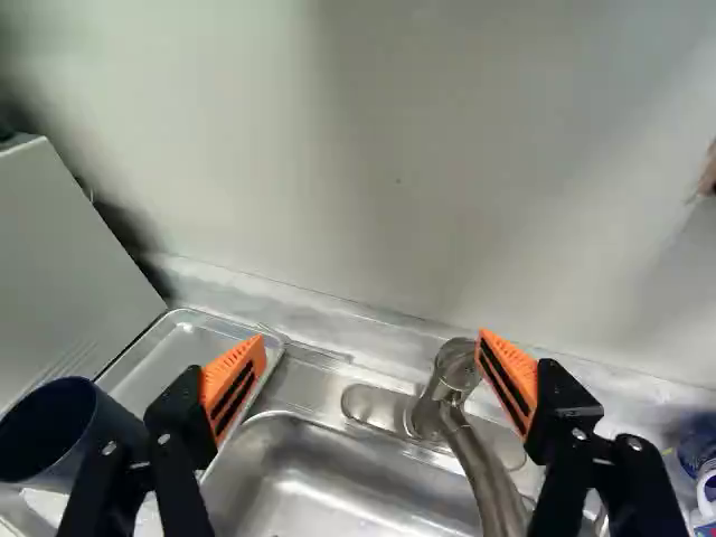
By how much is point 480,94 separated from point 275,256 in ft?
1.05

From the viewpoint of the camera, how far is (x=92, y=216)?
33.5 cm

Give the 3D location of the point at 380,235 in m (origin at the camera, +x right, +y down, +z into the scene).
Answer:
(0.016, -0.052, 0.324)

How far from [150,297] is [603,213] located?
0.61 metres

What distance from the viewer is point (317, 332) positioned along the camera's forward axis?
1.511 feet

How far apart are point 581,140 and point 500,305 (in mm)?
200

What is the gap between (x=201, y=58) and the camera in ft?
0.80

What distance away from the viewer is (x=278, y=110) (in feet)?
0.85

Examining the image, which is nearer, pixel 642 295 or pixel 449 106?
pixel 449 106

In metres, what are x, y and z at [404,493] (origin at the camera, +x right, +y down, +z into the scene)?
(0.062, 0.362, 0.445)

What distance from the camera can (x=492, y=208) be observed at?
263 millimetres

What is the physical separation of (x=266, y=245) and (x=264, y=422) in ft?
0.85

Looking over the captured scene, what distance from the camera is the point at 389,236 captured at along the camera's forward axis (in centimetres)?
32.1

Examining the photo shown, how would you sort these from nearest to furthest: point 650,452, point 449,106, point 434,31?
1. point 650,452
2. point 434,31
3. point 449,106

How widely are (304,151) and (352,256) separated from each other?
13.9cm

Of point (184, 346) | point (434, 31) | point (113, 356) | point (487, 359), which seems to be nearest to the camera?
point (487, 359)

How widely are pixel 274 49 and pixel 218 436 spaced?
28.8 cm

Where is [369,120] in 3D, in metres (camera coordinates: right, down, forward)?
(0.002, -0.143, 0.241)

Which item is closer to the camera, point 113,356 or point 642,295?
point 642,295

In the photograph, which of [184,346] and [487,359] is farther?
[184,346]

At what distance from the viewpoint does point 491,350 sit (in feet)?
0.52

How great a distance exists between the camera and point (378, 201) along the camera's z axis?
29.4 centimetres

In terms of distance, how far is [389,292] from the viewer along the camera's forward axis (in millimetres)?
387
